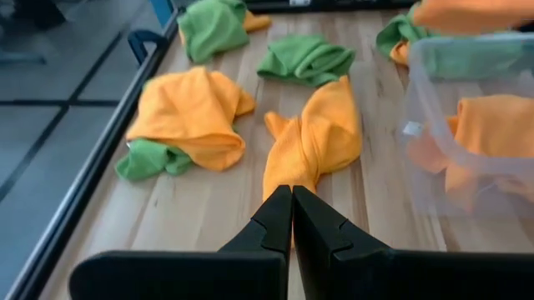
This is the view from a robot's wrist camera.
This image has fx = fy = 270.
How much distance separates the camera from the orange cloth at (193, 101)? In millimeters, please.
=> About 452 millimeters.
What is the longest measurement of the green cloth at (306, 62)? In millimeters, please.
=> Roughly 158 millimeters.
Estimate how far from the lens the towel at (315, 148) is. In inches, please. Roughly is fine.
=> I'd say 15 inches.
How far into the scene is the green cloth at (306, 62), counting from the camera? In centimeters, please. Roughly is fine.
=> Looks like 49 centimeters.
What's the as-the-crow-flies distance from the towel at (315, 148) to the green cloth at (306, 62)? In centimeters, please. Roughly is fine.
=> My estimate is 19 centimeters.
